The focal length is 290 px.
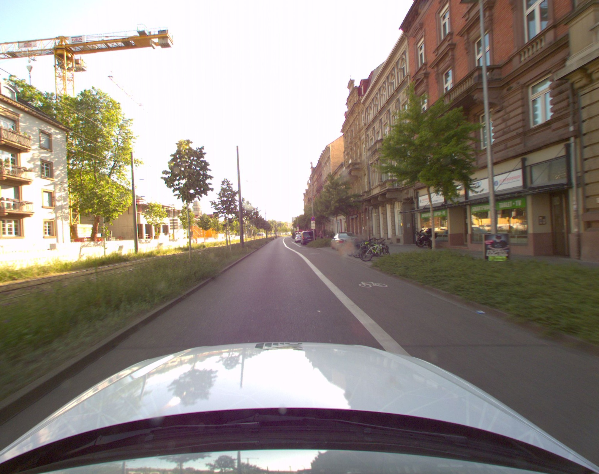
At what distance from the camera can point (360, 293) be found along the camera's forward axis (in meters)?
7.57

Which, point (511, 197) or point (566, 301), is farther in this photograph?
point (511, 197)

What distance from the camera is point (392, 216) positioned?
1128 inches

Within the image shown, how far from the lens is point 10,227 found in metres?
26.7

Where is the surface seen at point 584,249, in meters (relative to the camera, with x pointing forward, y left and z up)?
(10.51, -9.43, -0.40)

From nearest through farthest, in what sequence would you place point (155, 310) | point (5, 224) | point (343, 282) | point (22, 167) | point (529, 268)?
point (155, 310) → point (529, 268) → point (343, 282) → point (5, 224) → point (22, 167)

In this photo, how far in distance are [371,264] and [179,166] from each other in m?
9.02

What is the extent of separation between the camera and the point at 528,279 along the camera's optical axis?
5.93 meters

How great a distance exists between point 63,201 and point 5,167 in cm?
790

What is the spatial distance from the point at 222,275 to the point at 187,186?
3636mm

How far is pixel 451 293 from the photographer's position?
6815 mm

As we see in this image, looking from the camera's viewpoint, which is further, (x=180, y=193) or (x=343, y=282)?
(x=180, y=193)

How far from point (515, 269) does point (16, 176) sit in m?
37.8

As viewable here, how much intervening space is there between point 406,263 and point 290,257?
10.3 m

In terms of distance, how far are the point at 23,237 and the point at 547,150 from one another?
39.1 metres

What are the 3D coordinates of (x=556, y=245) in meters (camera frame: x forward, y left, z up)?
(12.92, -10.55, -0.35)

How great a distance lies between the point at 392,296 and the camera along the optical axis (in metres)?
7.20

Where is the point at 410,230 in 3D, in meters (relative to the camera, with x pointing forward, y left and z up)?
(25.47, -9.29, 0.56)

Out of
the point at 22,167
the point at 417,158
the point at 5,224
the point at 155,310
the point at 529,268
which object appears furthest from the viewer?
the point at 22,167

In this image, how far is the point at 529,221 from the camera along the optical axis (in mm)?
12938

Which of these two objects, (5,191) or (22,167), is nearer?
(5,191)

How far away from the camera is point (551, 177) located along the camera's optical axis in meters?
12.9

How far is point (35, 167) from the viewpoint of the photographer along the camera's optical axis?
27514 mm
